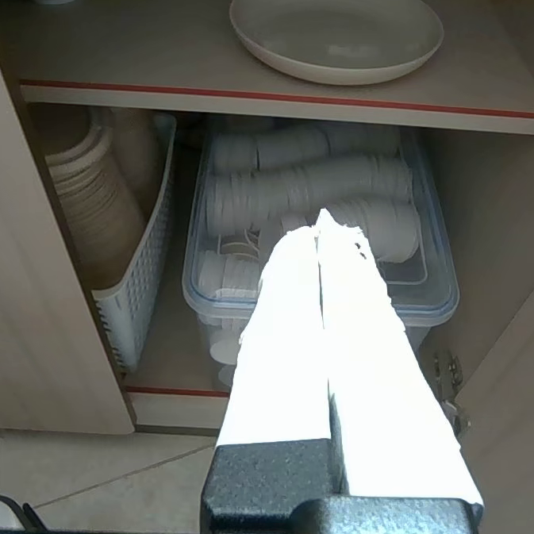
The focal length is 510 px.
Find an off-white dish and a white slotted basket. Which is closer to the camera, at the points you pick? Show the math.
Off-white dish: pixel (345, 32), depth ≈ 51.0 cm
White slotted basket: pixel (126, 302), depth ≈ 60.8 cm
Depths: 51.0 < 60.8
Answer: off-white dish
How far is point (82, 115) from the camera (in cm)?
52.9
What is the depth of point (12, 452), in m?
0.723
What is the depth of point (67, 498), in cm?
68.8
